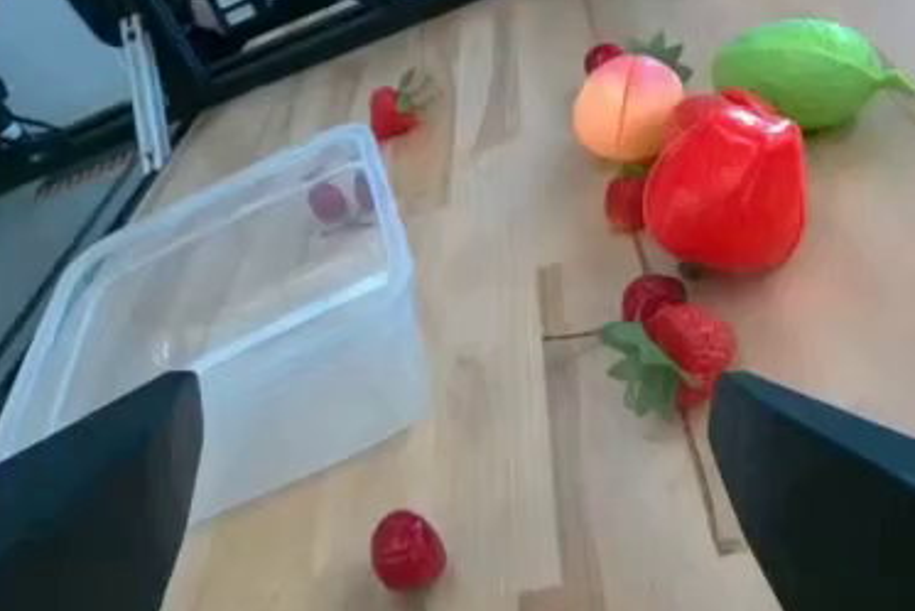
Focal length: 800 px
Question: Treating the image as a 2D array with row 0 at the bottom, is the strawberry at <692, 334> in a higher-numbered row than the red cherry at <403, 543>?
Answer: Yes

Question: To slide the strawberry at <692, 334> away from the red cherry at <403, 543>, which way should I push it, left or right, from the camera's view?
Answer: Right

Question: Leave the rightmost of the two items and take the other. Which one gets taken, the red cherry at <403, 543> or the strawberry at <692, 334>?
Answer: The red cherry

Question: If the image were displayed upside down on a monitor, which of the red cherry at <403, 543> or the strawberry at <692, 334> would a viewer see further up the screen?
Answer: The red cherry

